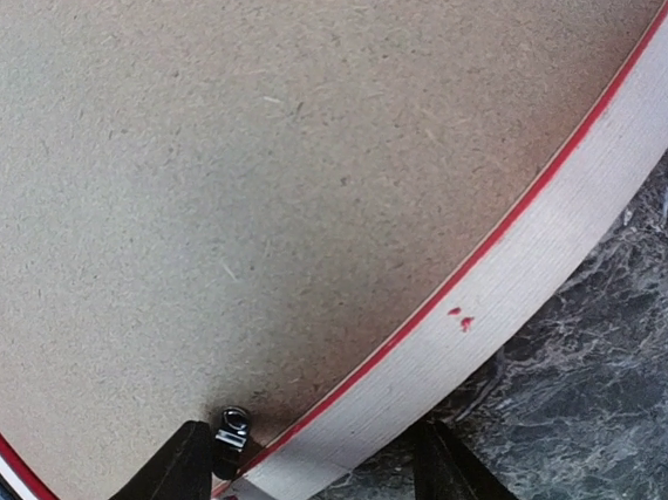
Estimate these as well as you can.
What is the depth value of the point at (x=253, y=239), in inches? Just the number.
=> 3.6
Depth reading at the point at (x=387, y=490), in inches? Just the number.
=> 4.0
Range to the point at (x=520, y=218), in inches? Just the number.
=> 2.8
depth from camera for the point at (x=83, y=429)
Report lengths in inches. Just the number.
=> 4.3
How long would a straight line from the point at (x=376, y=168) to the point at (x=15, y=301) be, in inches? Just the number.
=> 4.9
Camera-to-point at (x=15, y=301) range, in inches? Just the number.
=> 4.2
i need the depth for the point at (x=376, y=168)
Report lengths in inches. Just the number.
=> 3.4
